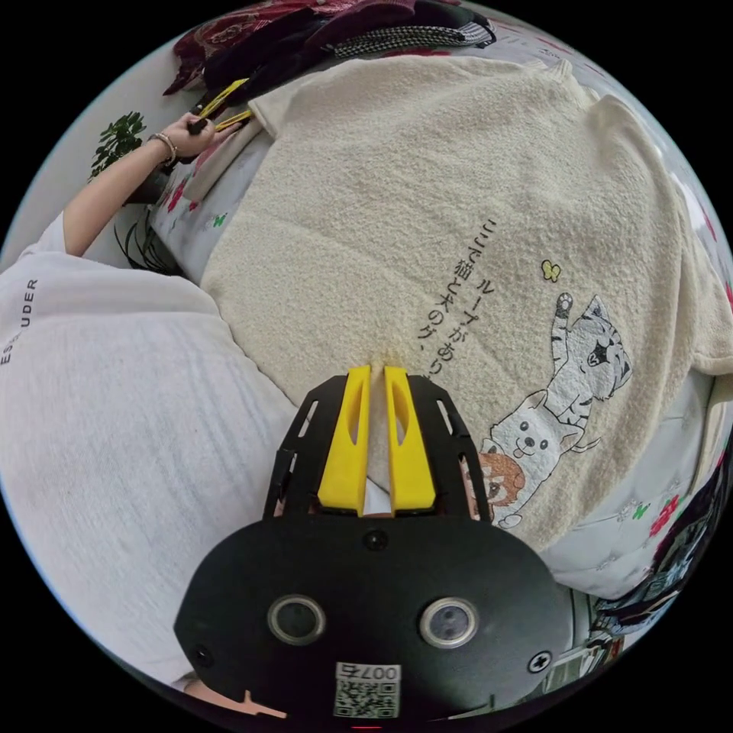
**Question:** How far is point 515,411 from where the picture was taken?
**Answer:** 5.1 inches

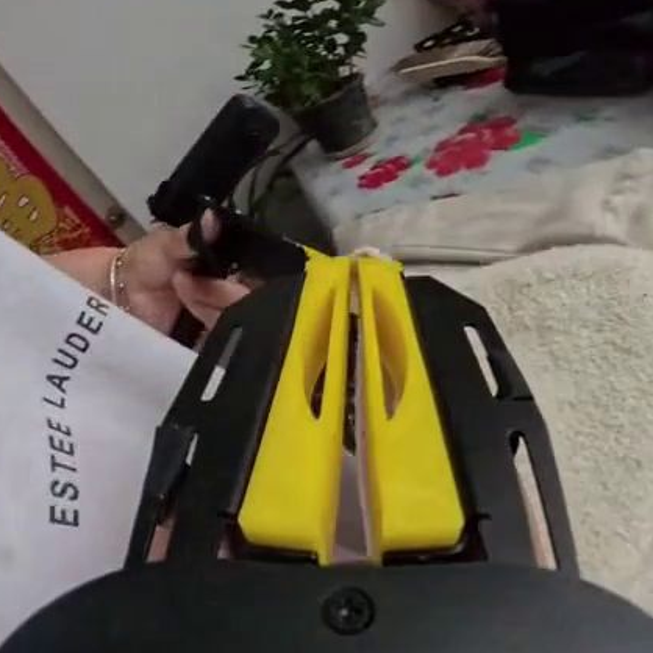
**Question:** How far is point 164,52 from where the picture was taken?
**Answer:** 45.0 inches

